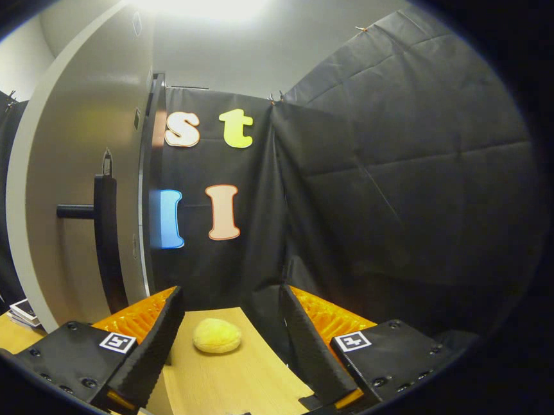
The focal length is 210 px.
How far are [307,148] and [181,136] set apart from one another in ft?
2.00

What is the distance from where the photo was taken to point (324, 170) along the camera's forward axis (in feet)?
2.58

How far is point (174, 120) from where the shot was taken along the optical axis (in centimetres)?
86.8

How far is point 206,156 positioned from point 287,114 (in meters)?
0.51

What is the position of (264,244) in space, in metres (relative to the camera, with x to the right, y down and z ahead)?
(-0.062, 0.217, 1.047)

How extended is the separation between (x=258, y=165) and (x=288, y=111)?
377 mm

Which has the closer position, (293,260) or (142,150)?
(142,150)

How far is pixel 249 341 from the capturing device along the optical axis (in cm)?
56.0

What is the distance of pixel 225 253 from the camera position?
0.96 meters

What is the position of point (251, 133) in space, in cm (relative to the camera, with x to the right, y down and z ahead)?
(-13.1, -47.9, 109.7)

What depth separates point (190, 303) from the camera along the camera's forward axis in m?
0.84

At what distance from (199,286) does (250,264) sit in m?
0.29

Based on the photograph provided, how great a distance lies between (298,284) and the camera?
95.6 cm

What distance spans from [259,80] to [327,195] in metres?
1.03

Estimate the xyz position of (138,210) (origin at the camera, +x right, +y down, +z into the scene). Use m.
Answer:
(-0.264, 0.007, 0.334)

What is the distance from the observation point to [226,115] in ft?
3.39

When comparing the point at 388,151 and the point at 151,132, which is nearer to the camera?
the point at 151,132

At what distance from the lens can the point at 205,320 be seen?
555mm

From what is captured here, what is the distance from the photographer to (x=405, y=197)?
48.7 cm

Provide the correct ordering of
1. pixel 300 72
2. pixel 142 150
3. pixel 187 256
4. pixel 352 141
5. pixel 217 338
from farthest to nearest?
pixel 300 72 > pixel 187 256 > pixel 352 141 > pixel 217 338 > pixel 142 150

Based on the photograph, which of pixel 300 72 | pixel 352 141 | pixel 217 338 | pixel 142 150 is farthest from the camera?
pixel 300 72

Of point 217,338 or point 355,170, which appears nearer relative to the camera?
point 217,338

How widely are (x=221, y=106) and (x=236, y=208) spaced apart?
2.224 ft
